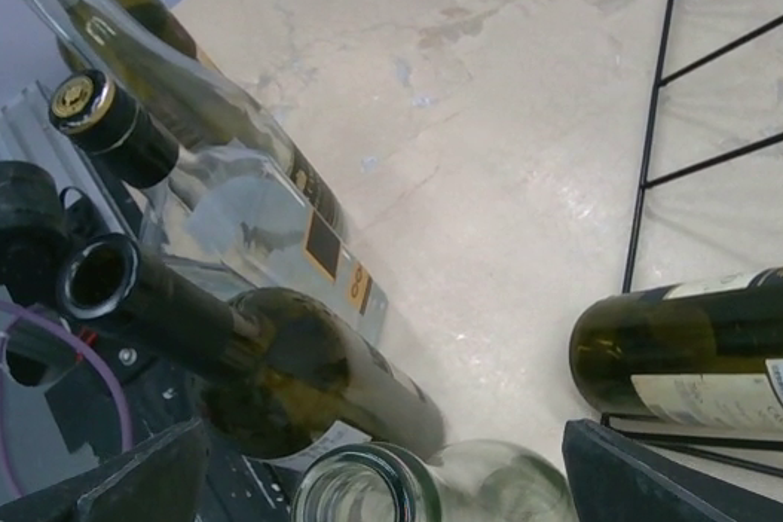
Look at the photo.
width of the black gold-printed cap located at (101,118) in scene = 3 cm
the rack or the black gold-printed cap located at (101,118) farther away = the rack
